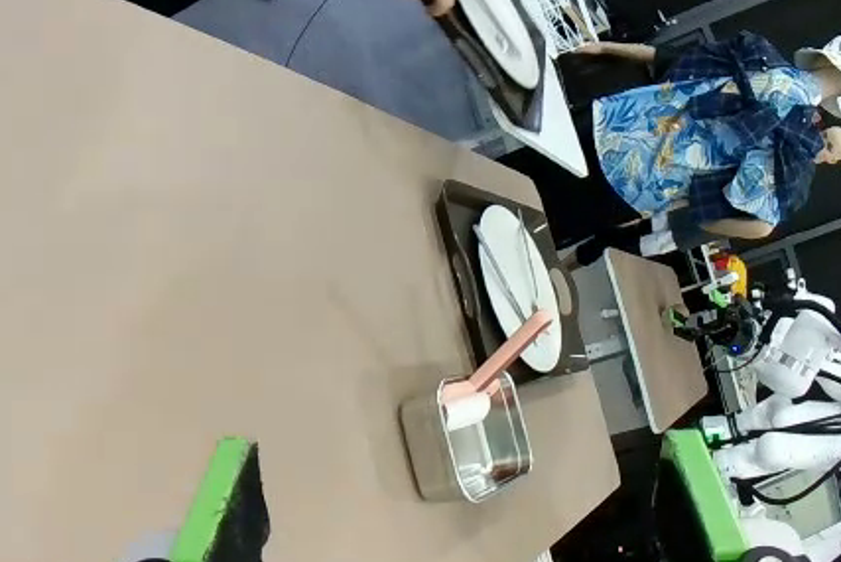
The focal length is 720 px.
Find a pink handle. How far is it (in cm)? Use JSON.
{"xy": [485, 371], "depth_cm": 71.2}
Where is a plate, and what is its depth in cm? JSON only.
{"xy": [499, 223], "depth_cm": 104.4}
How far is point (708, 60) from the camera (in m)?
1.910
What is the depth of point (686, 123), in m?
1.932
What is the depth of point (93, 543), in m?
0.362
